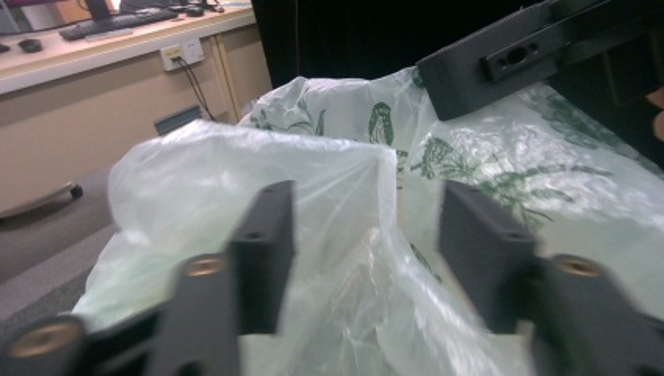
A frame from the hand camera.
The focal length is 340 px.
For this image, determine the depth of the spot at pixel [224, 77].
1) 613 centimeters 2) 157 centimeters 3) 248 centimeters 4) 390 centimeters
Answer: 2) 157 centimeters
How far is the spot at pixel [104, 122] away from the spot at pixel [22, 88]?
1) 43 centimeters 2) 25 centimeters
Answer: 2) 25 centimeters
How far away from the viewer does the spot at pixel [180, 99] sit?
1) 314 centimeters 2) 146 centimeters
Answer: 2) 146 centimeters
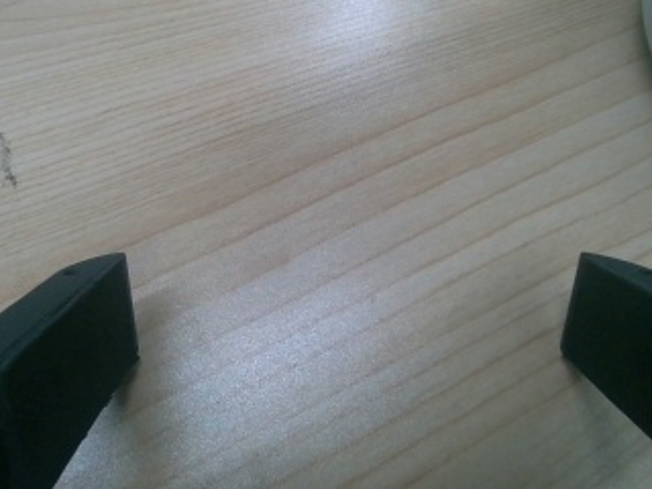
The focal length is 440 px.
For this image, determine the depth of the spot at pixel [471, 37].
1) 14 centimeters 2) 8 centimeters 3) 5 centimeters 4) 3 centimeters
Answer: 1) 14 centimeters
How far is the spot at pixel [479, 306] away from the spot at pixel [471, 37]?
1) 3 centimeters 2) 5 centimeters 3) 9 centimeters
Answer: 3) 9 centimeters
How far away from the viewer does the spot at pixel [465, 269] sit?
1) 15 centimeters 2) 11 centimeters 3) 8 centimeters
Answer: 2) 11 centimeters
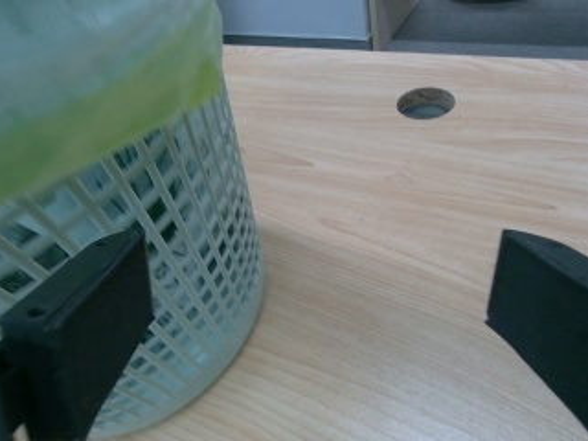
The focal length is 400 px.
For this image, determine the depth of the spot at pixel [456, 416].
1) 9 centimeters 2) 20 centimeters
Answer: 2) 20 centimeters
How far is the spot at pixel [539, 129] away from the spot at pixel [157, 223]?
1) 20 centimeters 2) 30 centimeters
Answer: 2) 30 centimeters
How far away from the viewer does the spot at pixel [441, 63] sit?
1) 55 centimeters 2) 28 centimeters 3) 39 centimeters 4) 77 centimeters
Answer: 3) 39 centimeters
